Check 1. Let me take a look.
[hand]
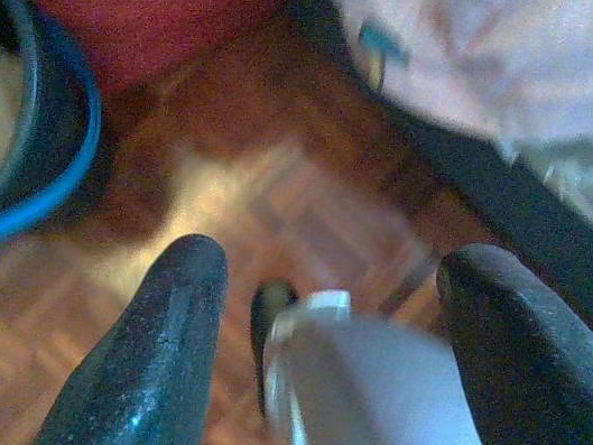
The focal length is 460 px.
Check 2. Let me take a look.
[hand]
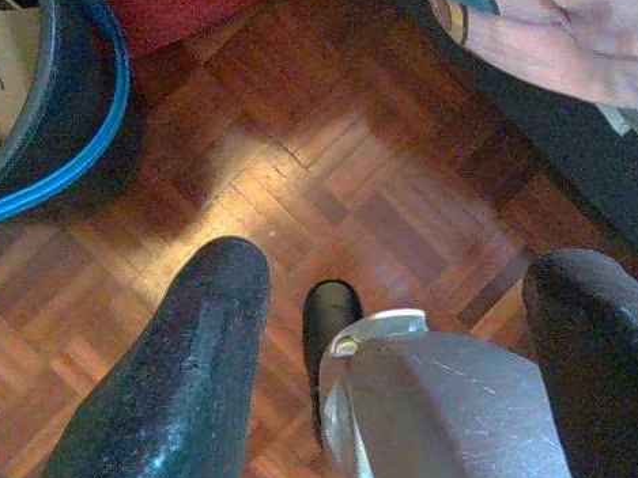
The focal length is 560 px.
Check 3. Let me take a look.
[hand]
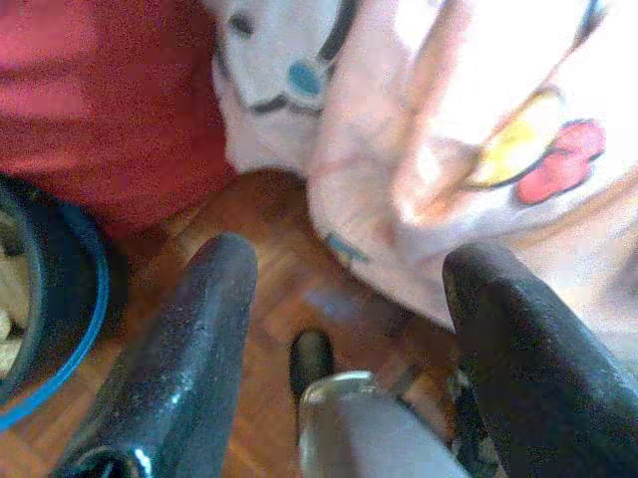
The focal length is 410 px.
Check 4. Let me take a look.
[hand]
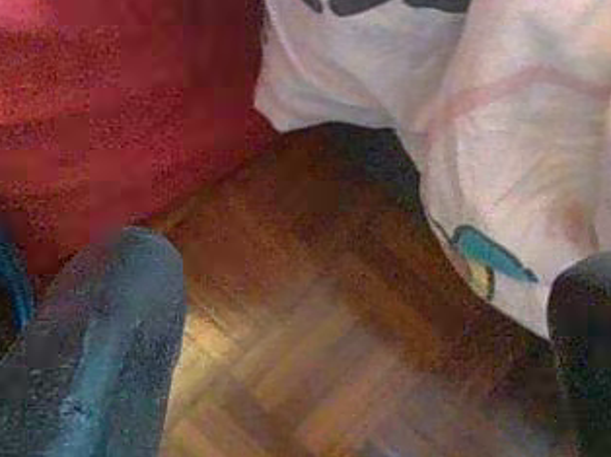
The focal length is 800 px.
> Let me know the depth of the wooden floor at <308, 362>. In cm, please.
Somewhere near 67.1 cm.
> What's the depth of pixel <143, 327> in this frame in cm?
Pixel <143, 327> sits about 8.1 cm away.
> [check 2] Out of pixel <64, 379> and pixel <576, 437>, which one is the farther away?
Pixel <64, 379> is farther.
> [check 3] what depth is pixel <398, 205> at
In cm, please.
It's roughly 27.7 cm from the lens.
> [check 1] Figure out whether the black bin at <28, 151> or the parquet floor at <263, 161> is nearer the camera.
The black bin is closer.
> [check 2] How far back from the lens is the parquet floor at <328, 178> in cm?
65.2 cm, roughly.
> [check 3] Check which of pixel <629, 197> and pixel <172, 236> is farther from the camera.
Looks like pixel <172, 236>.
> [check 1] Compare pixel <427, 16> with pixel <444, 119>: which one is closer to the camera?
That's pixel <427, 16>.
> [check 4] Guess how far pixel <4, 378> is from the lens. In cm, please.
Roughly 6.8 cm.
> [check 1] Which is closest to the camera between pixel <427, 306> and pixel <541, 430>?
Pixel <541, 430> is closer.
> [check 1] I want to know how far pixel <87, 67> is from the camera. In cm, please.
That's 47.2 cm.
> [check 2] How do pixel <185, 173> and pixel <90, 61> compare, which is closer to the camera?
It looks like pixel <90, 61> is nearer.
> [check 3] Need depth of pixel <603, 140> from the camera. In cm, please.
Looks like 22.9 cm.
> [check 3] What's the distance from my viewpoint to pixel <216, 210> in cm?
Depth: 67.5 cm.
